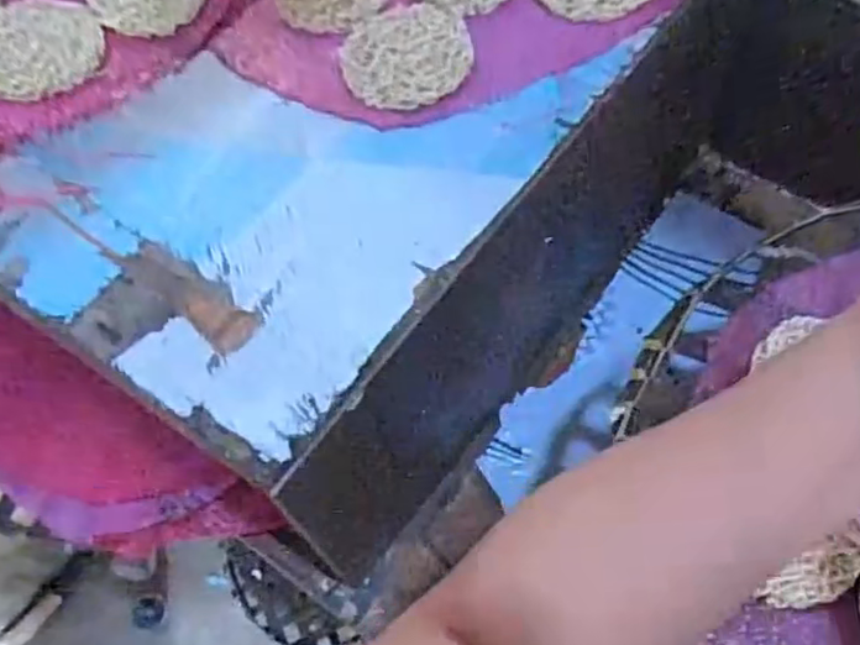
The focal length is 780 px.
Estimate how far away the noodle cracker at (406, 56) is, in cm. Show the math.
Edges: (338, 56), (474, 56)
Actual size ~ 8.3 cm
Size in pixels = 474 - 338 = 136 px
Depth = focal length * actual size / size in pixels = 780 * 8.3 / 136 = 47.6 cm
